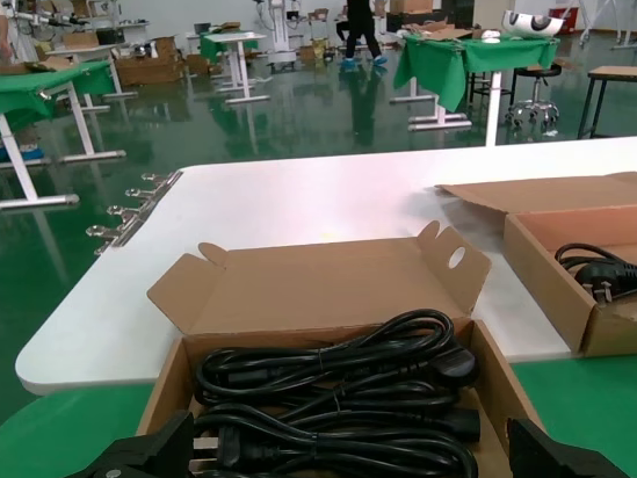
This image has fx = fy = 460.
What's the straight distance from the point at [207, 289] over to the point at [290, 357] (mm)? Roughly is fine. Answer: 143
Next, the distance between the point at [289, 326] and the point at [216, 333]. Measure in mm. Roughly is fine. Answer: 59
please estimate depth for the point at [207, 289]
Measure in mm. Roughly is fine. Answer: 449
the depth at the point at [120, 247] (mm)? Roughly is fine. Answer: 607
